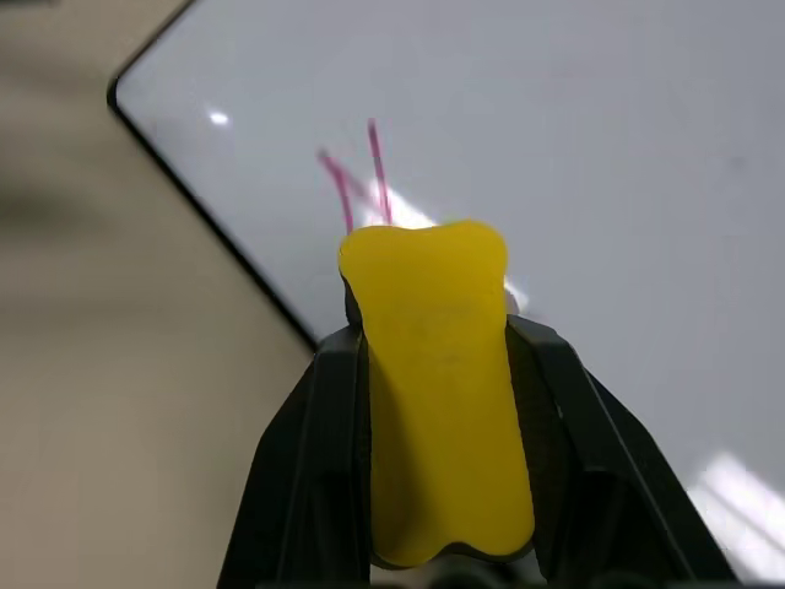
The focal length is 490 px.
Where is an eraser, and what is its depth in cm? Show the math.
Location: (438, 368)
Opposite edges: (420, 228), (452, 542)
Size in pixels = sqrt((452 - 420)^2 + (542 - 228)^2) = 316 px
Physical size ≈ 6.0 cm
Distance from the camera = focal length * physical size / size in pixels = 490 * 6.0 / 316 = 9.3 cm
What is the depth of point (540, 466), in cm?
7.4
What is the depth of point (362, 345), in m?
0.09
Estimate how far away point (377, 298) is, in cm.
9.7
